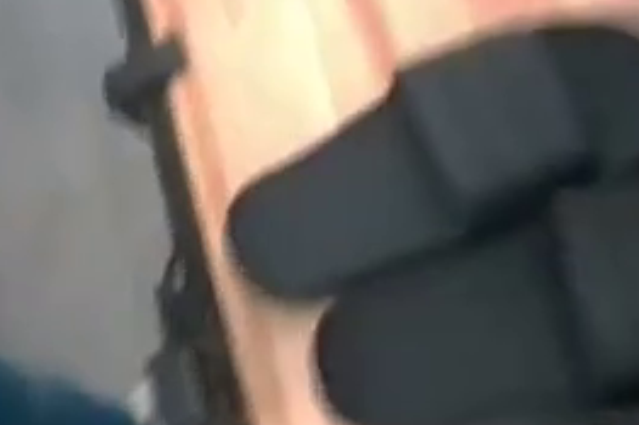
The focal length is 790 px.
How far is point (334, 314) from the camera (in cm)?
39.8
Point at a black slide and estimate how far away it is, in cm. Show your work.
Pixel: (540, 108)
Edge pixels: (419, 63), (483, 231)
Apparent span = sqrt((483 - 419)**2 + (231 - 63)**2) = 180 px
Physical span ~ 8.5 cm
Distance from the camera = focal length * physical span / apparent span = 790 * 8.5 / 180 = 37.3 cm
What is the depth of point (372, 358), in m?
0.383
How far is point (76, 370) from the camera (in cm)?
151.1
